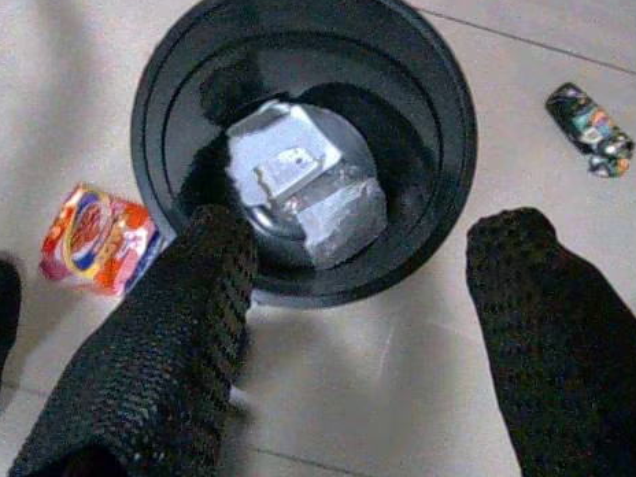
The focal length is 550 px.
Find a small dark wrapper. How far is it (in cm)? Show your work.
Location: (591, 129)
Opposite edges: (553, 91), (625, 170)
Apparent span = √((625 − 553)² + (170 − 91)²) = 107 px
True span ≈ 12.7 cm
Distance from the camera = focal length × true span ÷ apparent span = 550 × 12.7 ÷ 107 = 65.3 cm
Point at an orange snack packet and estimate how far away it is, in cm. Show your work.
Location: (93, 239)
Opposite edges: (85, 286), (116, 197)
Apparent span = √((116 − 85)² + (286 − 197)²) = 94 px
True span ≈ 10.1 cm
Distance from the camera = focal length × true span ÷ apparent span = 550 × 10.1 ÷ 94 = 59.1 cm
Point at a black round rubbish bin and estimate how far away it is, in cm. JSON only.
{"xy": [298, 43], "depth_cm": 49.4}
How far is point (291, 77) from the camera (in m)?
0.57
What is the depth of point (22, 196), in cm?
60.8
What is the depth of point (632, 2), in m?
0.69
